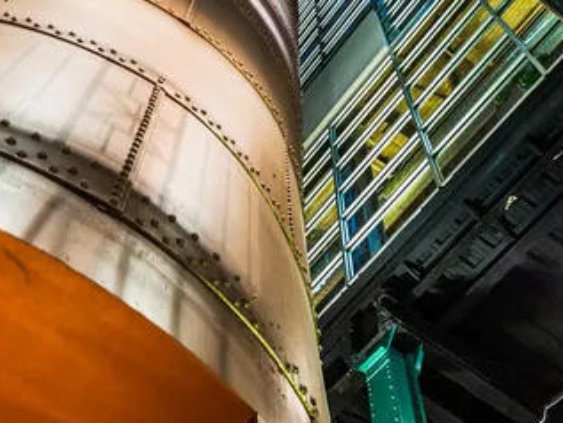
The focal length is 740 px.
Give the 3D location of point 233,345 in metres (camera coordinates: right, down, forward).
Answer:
(-0.17, 0.48, 2.67)

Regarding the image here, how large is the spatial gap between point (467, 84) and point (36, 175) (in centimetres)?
919

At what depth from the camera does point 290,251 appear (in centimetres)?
413

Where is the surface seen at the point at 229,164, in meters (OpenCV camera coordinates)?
(-0.26, -0.24, 3.74)

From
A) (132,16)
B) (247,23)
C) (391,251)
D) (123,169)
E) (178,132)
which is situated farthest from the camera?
(391,251)

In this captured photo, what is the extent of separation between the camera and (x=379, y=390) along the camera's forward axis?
886 cm

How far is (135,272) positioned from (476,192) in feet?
23.2

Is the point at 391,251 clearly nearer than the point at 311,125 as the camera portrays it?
Yes

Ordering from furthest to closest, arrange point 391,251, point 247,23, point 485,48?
point 485,48 → point 391,251 → point 247,23

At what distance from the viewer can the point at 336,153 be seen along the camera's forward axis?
13844 mm

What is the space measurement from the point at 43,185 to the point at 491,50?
930 cm

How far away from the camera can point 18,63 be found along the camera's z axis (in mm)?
3113

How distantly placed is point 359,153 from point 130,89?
10.4 m

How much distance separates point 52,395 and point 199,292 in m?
0.63

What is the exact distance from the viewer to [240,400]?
2.47m

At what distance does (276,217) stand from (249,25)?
106 inches

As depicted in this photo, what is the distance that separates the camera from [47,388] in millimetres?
2372

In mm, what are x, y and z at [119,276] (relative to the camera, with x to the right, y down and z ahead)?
(-528, 211, 2389)

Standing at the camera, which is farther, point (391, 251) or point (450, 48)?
point (450, 48)

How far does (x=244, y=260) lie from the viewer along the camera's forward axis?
3.19 metres

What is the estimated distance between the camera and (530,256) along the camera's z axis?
9659 millimetres

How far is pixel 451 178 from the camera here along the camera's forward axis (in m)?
9.06
